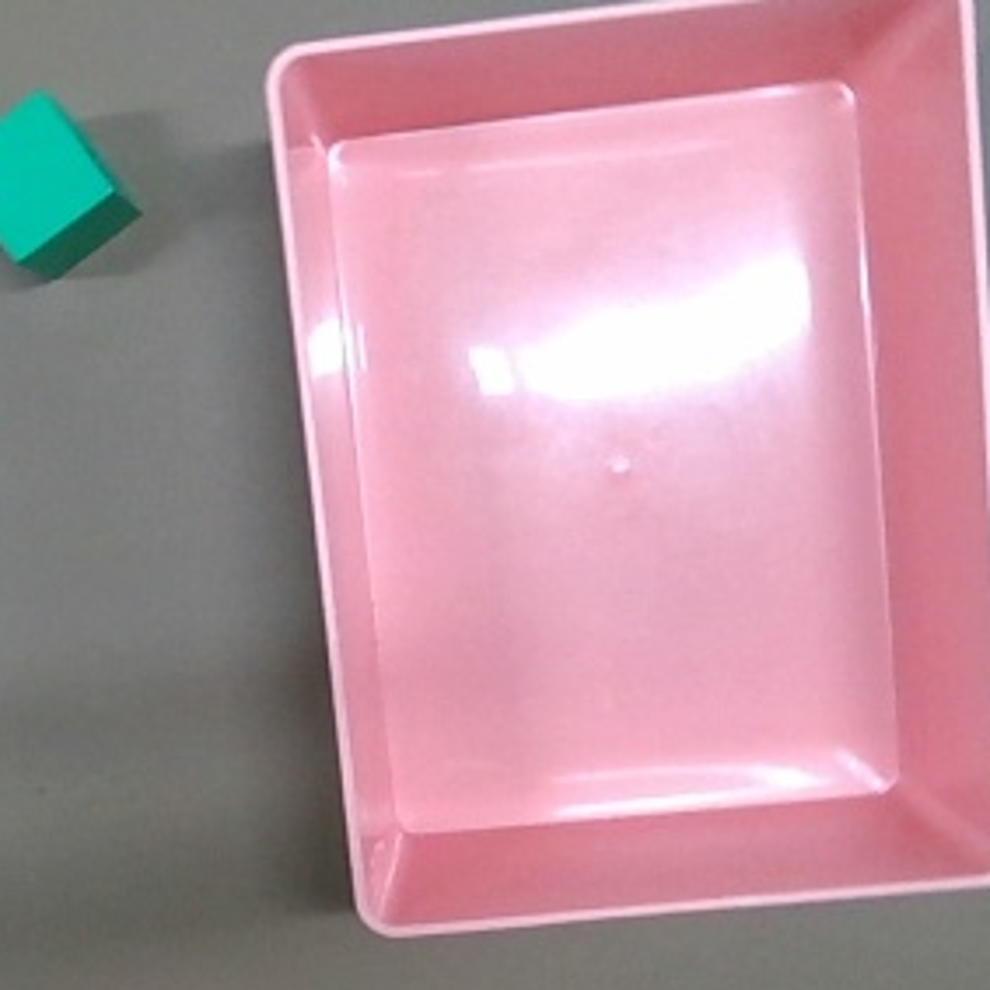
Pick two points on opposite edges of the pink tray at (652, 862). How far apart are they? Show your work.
Actual size ~ 32.0 cm
Edge pixels: (615, 9), (709, 907)
Apparent size = sqrt((709 - 615)**2 + (907 - 9)**2) = 903 px
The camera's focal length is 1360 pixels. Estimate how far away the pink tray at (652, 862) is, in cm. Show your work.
Depth = focal length * actual size / apparent size = 1360 * 32.0 / 903 = 48.2 cm
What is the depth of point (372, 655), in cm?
57.3
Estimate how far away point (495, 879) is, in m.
0.53
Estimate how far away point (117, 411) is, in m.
0.58
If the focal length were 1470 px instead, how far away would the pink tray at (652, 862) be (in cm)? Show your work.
Depth = focal length * actual size / apparent size = 1470 * 32.0 / 903 = 52.1 cm
